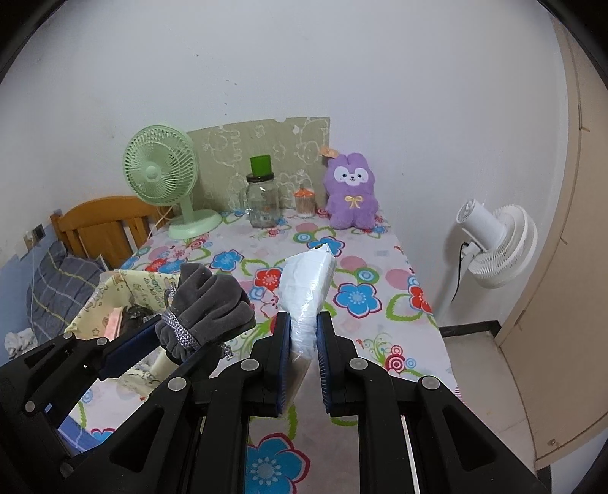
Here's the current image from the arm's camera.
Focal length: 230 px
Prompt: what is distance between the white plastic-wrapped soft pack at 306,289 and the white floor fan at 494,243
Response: 69.2 cm

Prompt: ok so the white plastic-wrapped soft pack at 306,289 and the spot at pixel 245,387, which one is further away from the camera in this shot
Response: the white plastic-wrapped soft pack at 306,289

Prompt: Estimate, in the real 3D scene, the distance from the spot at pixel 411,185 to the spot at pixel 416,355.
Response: 55.5 cm

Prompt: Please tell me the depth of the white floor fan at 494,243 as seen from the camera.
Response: 51.6 cm

